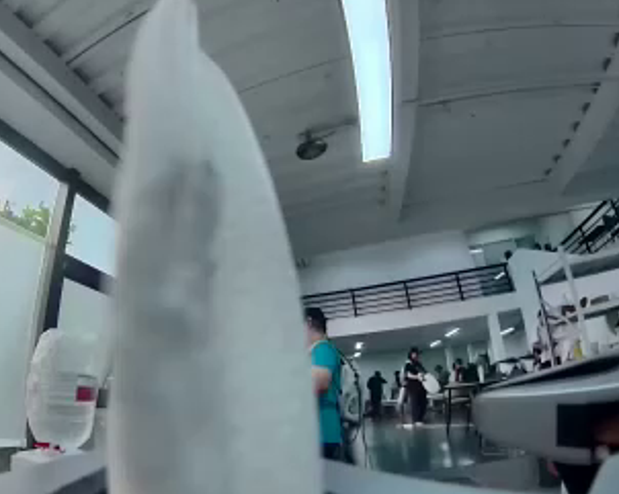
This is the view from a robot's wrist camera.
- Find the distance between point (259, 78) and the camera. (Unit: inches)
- Roughly 73.4 in
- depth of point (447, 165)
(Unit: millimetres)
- Roughly 3007 mm
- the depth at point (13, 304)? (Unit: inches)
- Roughly 42.3 in
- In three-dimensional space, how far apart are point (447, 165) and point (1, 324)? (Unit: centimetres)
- Roughly 361.2 cm
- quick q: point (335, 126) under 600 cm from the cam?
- Yes
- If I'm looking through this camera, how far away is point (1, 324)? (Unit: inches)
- Roughly 38.3 in
